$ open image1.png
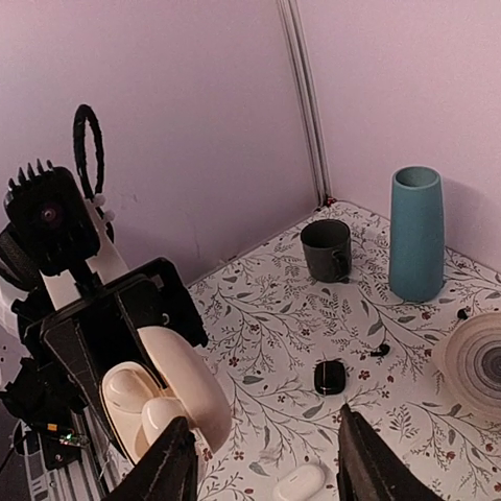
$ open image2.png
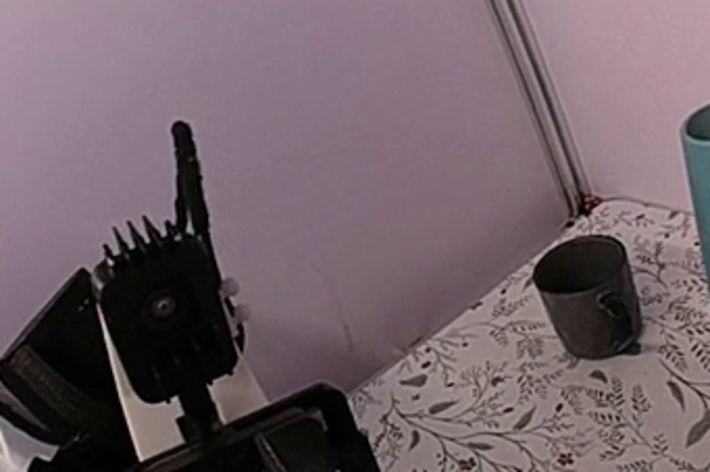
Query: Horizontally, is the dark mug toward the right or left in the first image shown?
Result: right
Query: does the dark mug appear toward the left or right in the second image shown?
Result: right
